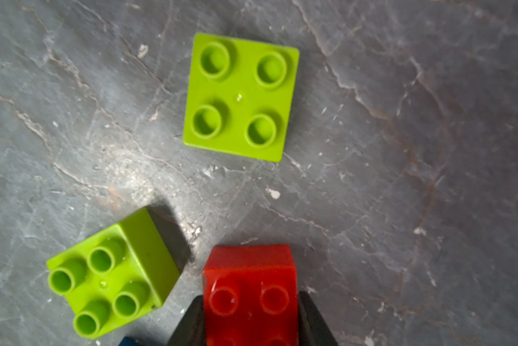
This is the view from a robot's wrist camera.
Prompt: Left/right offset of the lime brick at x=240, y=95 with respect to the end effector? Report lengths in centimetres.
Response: 0.3cm to the left to line up with the lime brick at x=240, y=95.

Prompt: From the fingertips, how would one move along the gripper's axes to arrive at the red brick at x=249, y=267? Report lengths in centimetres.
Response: 0.1cm to the left, 2.6cm up and 0.2cm back, relative to the hand.

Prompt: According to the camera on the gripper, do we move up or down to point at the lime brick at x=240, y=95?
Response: Up from the camera's view.

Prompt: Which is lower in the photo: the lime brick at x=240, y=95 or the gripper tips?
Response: The gripper tips are lower in the photo.

